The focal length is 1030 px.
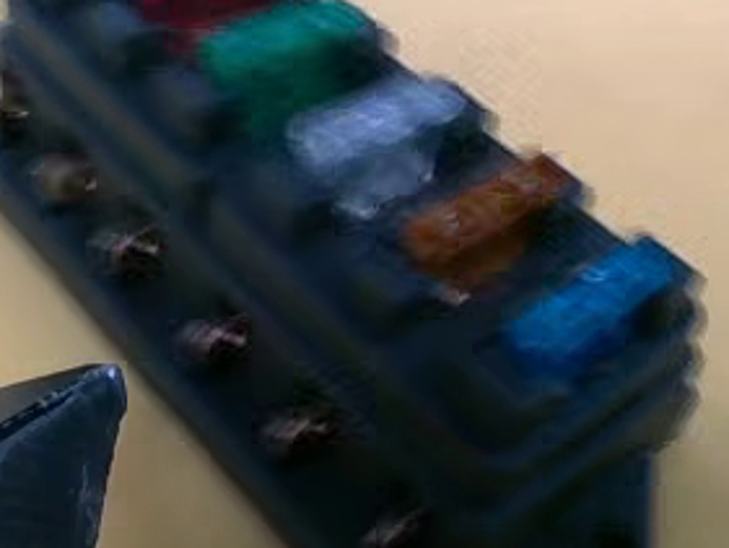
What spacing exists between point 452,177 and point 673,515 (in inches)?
1.90

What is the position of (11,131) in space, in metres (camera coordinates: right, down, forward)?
(-0.049, -0.020, 0.143)

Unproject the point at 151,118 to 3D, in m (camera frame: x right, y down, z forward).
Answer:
(-0.025, -0.018, 0.119)

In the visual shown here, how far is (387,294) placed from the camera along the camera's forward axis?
0.329ft

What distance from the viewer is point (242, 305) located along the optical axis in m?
0.112

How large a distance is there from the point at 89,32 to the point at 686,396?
0.083 meters

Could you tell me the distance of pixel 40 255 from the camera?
0.141 m

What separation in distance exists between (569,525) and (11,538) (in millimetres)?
61

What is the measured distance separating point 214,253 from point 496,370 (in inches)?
1.42

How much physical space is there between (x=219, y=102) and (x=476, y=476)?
50mm

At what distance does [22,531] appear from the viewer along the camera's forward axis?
0.249ft

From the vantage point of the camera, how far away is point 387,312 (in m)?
0.100

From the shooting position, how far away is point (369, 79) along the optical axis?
0.124m

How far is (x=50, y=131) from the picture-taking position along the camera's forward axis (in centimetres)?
13.7

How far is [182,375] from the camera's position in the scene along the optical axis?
11.8cm

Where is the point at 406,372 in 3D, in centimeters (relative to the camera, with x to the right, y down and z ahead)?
(0.4, 1.0, 9.8)

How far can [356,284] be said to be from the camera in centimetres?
10.3

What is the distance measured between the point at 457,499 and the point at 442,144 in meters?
0.040
